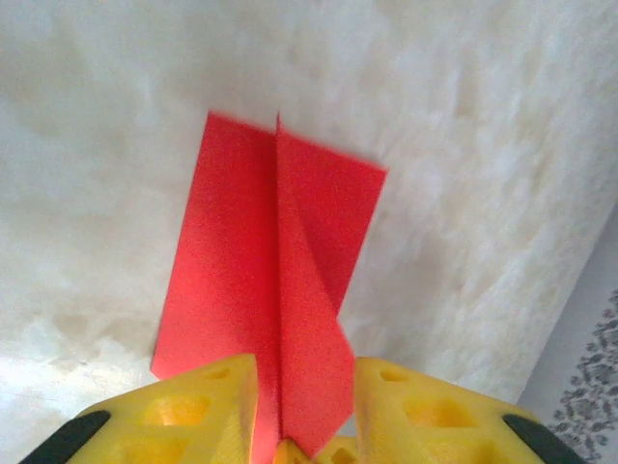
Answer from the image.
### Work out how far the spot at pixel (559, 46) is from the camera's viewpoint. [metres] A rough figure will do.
around 0.28 m

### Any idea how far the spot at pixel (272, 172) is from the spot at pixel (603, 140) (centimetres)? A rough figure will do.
around 46 cm

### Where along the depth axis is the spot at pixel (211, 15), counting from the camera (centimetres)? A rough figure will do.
around 12 cm

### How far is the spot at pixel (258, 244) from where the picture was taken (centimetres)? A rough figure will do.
around 16 cm

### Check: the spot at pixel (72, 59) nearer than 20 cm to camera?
yes

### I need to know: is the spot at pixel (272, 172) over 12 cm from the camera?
yes

